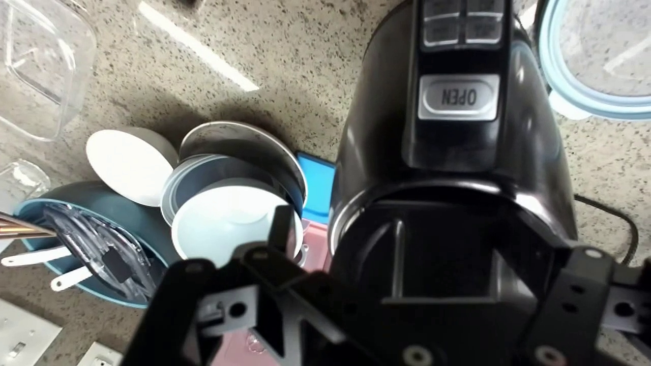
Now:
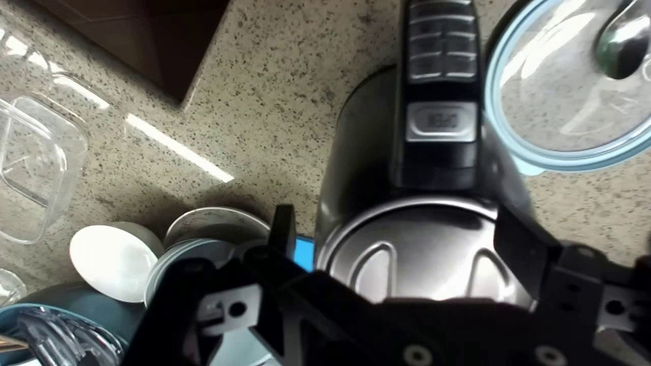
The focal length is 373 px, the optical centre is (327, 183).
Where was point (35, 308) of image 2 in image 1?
[59, 203]
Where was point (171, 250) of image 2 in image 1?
[186, 162]
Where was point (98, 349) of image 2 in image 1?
[119, 247]
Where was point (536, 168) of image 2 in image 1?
[582, 111]
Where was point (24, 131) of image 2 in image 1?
[28, 21]
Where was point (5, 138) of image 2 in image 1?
[10, 27]
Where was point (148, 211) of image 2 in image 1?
[163, 118]
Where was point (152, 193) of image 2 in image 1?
[166, 100]
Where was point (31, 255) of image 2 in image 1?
[51, 150]
